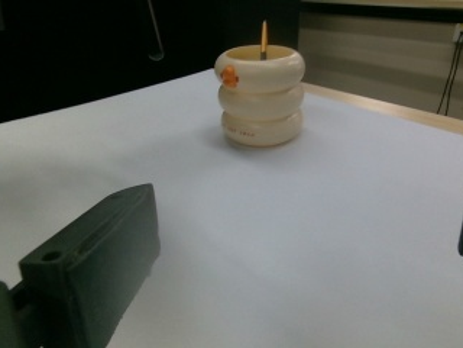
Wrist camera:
The real width of the cup is roughly 3.8 inches.
The camera is separated from the cup by 13.2 inches.
